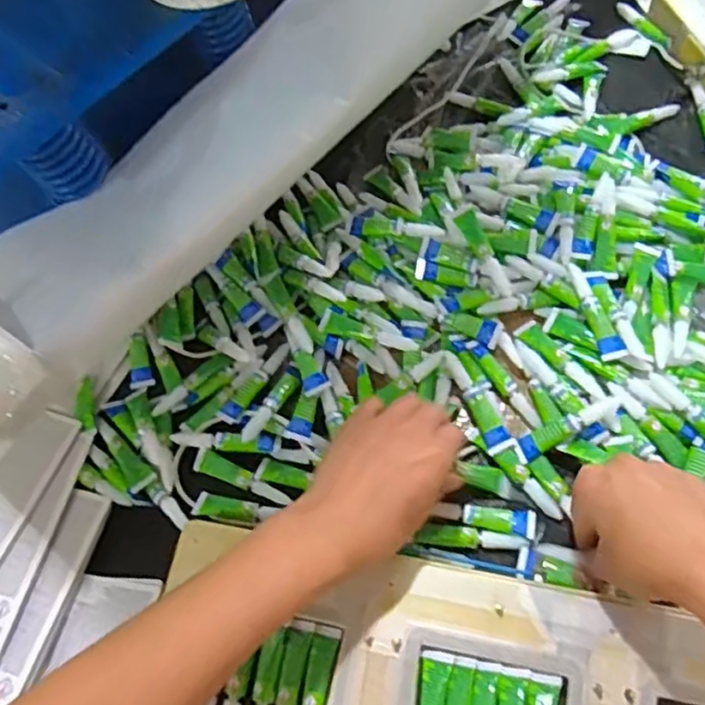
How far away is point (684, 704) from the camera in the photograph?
15.15 inches

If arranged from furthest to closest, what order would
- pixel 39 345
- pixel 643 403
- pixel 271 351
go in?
pixel 271 351
pixel 643 403
pixel 39 345

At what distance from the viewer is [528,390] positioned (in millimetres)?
489

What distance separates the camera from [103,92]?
1.269ft

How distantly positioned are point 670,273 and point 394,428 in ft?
0.877

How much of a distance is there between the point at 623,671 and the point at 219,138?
0.409m

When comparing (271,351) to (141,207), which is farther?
(271,351)

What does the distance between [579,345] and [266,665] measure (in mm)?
313

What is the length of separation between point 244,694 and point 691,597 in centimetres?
26.5

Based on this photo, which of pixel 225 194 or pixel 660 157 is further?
pixel 660 157

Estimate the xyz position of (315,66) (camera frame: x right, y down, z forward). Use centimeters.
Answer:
(-2.5, -19.5, 43.3)

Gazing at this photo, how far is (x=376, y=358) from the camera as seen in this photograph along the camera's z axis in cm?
51.6

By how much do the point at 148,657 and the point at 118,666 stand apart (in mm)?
13

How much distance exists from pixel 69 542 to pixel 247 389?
0.169 m

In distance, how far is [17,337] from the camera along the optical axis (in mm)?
392

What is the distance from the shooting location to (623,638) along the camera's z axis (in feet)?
1.307

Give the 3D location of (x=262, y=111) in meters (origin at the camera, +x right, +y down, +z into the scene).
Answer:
(-0.061, -0.161, 0.427)

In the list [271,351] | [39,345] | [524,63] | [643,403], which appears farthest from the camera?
[524,63]

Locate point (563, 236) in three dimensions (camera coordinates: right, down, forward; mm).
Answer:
(169, -93, 517)

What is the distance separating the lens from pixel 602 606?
407 mm

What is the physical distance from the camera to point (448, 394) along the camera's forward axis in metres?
0.494

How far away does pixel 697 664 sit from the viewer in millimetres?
387

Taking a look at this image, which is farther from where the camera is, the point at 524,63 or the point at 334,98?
the point at 524,63
